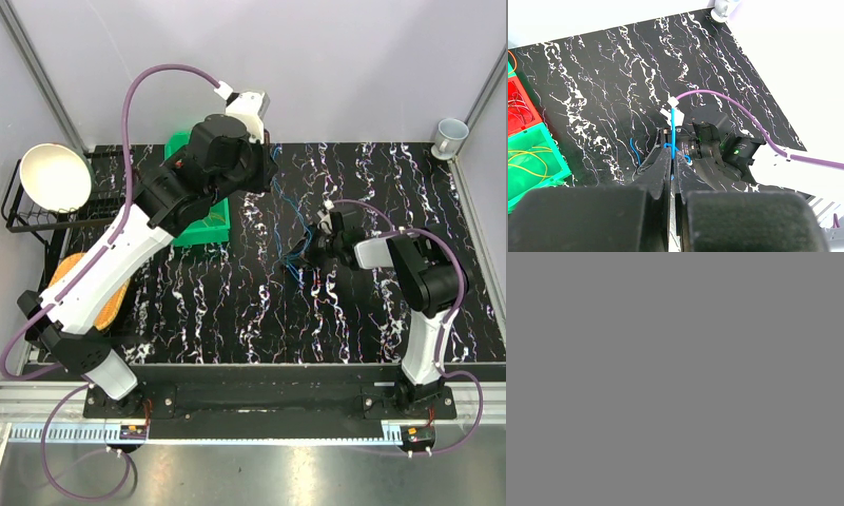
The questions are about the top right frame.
(1) Depth-wise, the red bin at pixel <519, 111> or the cup at pixel <723, 8>: which comes first?
(A) the red bin (B) the cup
Solution: A
(2) What's the camera depth reading for the spot at pixel <539, 90>?
(A) 512 millimeters (B) 318 millimeters
Solution: A
(3) Checking: how far is the red bin at pixel <519, 111> from the spot at pixel <539, 90>?
(A) 41 millimeters (B) 69 millimeters
Solution: B
(4) Please verify whether the lens is less than 410 millimeters from the spot at pixel <776, 102>.
(A) No (B) Yes
Solution: A
(5) In three-dimensional space, how far apart are the cup at pixel <723, 8> and the spot at pixel <517, 11>?
(A) 296 millimeters (B) 592 millimeters
Solution: B
(6) How far away from the viewer does the spot at pixel <517, 11> sit?
(A) 453 millimeters (B) 740 millimeters (C) 1209 millimeters
Solution: A
